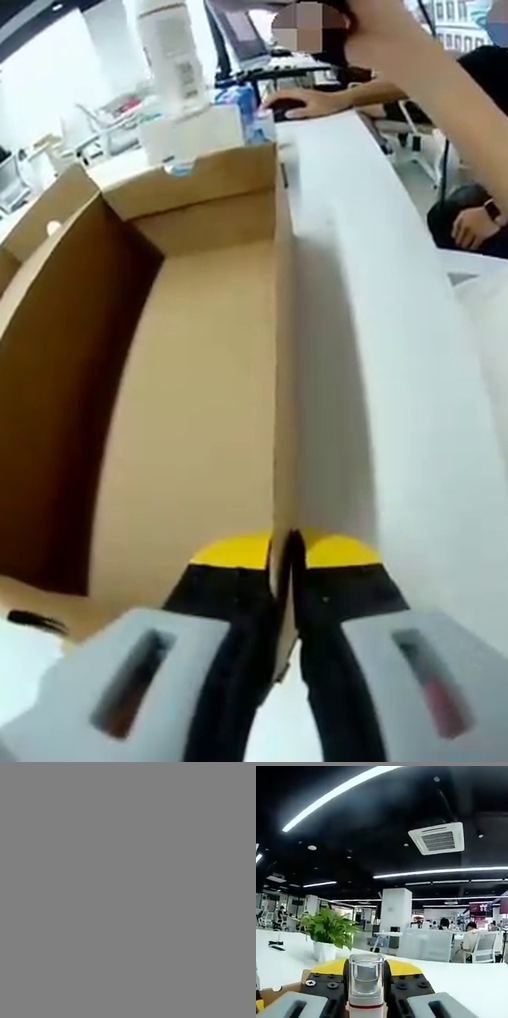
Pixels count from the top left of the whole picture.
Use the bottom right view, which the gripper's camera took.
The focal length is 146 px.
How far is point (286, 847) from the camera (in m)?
3.41
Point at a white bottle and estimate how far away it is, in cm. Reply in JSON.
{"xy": [365, 1012], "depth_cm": 8.1}
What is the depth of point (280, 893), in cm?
529.8
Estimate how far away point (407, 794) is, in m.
1.70
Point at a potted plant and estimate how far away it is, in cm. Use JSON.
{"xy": [327, 933], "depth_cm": 78.5}
